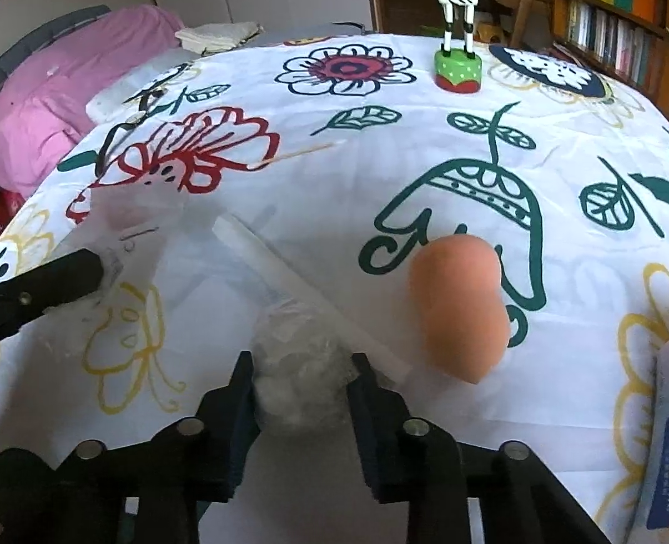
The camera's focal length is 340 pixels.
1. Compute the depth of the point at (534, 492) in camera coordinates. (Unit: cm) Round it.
5
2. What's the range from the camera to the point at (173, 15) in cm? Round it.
180
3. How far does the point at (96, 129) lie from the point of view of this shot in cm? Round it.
36
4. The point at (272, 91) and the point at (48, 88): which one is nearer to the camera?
point at (272, 91)
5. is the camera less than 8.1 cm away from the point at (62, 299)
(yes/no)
No
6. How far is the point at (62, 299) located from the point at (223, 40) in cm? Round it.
227
